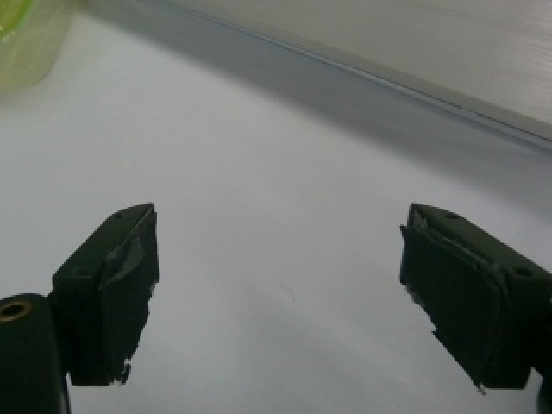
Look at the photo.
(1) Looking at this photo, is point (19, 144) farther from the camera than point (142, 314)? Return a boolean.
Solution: true
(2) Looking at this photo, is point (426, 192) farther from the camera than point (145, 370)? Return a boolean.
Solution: true
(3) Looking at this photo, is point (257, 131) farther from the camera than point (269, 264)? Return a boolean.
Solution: true
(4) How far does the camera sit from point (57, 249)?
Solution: 8.1 in
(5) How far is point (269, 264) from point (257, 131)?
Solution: 3.5 in
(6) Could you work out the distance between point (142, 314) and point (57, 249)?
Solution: 6.1 in
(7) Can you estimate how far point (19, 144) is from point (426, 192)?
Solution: 10.5 in
